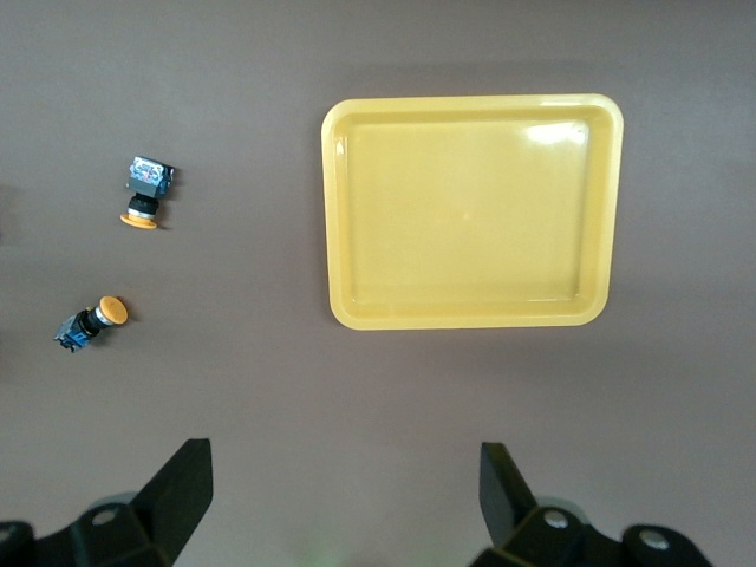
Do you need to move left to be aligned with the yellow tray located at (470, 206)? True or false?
False.
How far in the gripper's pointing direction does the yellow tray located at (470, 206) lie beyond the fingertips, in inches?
15.6 inches.
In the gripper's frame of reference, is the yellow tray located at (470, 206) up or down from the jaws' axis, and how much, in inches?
Up: 4.3 inches.
